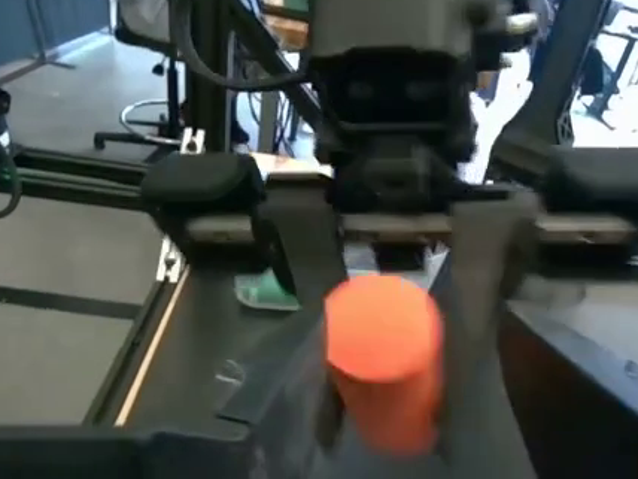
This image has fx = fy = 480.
which one is more distant pixel <27, 94> or the cylinder block at <383, 352>
Format: JSON
Answer:
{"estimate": "pixel <27, 94>"}
how much further is pixel <64, 320> than pixel <532, 136> from the cam
Give it in meters. Format: JSON
Answer:
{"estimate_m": 0.95}
Estimate depth: pixel <29, 106>. Give it in meters. Format: JSON
Answer:
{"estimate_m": 2.44}
So which is further, pixel <634, 114> or pixel <370, 224>? Format: JSON
Answer:
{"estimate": "pixel <634, 114>"}
How far is pixel <29, 106> from the cylinder block at <383, 352> (meters)? Format: JSON
Answer:
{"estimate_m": 2.77}
Is it more than 8.3 m from the camera to pixel <611, 100>? Format: JSON
Answer:
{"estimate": false}
Pixel <532, 136> and pixel <611, 100>: distance (meters)? Format: JSON
Answer:
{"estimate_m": 4.05}
